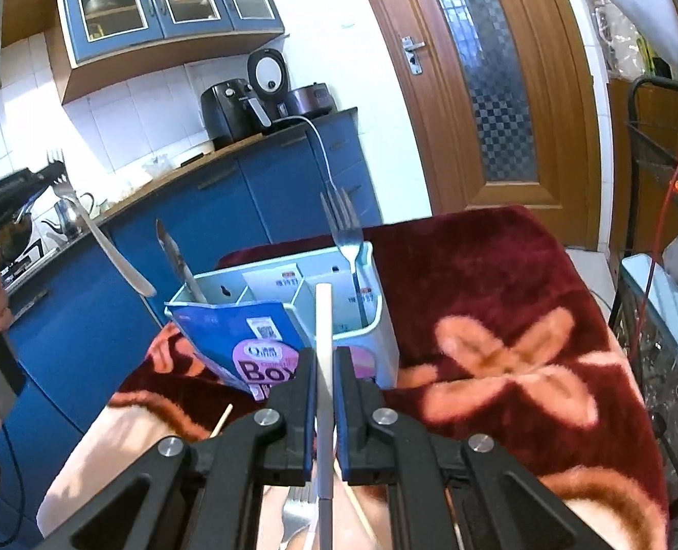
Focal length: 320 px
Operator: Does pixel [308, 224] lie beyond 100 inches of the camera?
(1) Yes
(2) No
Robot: (2)
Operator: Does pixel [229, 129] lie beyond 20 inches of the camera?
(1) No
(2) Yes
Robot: (2)
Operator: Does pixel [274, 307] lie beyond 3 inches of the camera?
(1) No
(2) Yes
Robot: (2)
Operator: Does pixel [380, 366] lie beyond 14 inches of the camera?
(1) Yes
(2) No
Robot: (2)
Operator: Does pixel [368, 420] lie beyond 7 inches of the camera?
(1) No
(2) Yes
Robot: (1)
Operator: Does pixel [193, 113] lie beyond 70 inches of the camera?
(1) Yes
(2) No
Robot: (2)
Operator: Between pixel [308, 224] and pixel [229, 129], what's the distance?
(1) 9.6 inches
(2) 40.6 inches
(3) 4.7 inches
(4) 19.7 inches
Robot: (4)
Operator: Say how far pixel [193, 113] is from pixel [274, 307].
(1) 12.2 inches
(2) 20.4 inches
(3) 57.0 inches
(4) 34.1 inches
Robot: (3)
